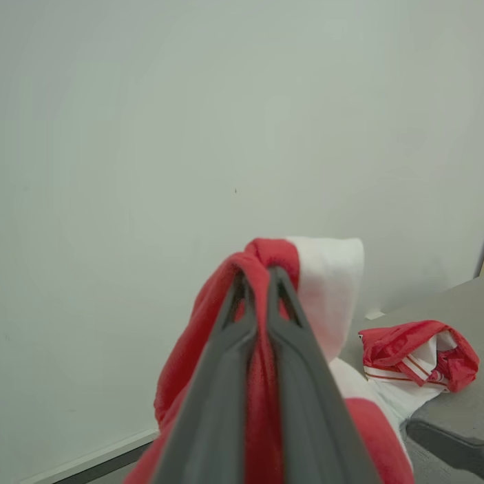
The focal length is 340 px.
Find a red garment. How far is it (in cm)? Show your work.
Location: (392, 343)
Edge pixels: (413, 380), (423, 321)
Apparent size = √((423 - 413)² + (380 - 321)²) = 60 px
Actual size ≈ 9.0 cm
Distance = focal length · actual size / apparent size = 340 · 9.0 / 60 = 51.0 cm
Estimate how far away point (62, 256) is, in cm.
53.1
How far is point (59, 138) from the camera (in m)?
0.486
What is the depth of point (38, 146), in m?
0.473
